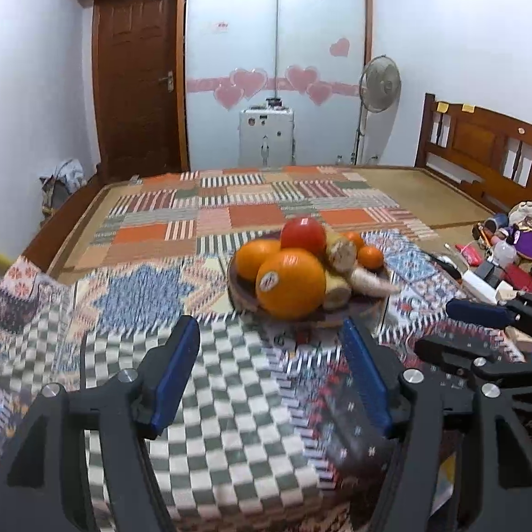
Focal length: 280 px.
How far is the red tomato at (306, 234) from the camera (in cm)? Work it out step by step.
Physical size ≈ 4.7 cm
Edges: (281, 230), (326, 238)
Apparent size = sqrt((326 - 281)^2 + (238 - 230)^2) = 46 px
Distance = focal length * physical size / apparent size = 280 * 4.7 / 46 = 28.6 cm
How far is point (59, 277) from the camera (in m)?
0.620
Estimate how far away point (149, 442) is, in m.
0.166
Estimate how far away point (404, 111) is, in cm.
169.0
